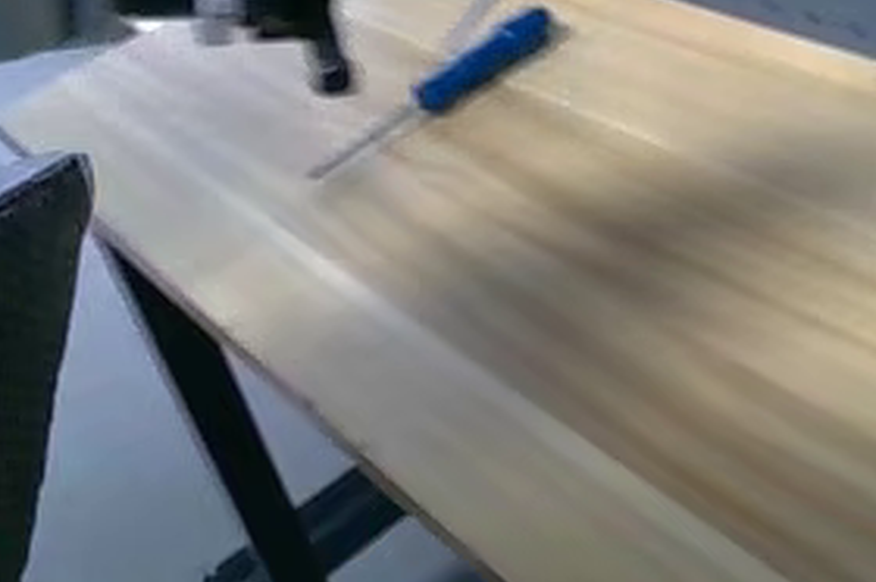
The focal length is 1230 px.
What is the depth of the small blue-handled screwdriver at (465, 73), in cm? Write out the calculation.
True span ~ 14.8 cm
Endpoints: (310, 175), (551, 18)
Apparent span = sqrt((551 - 310)**2 + (175 - 18)**2) = 288 px
Depth = focal length * true span / apparent span = 1230 * 14.8 / 288 = 63.2 cm
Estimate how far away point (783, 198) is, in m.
0.488
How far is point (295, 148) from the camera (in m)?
0.625
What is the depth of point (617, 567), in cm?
37.0
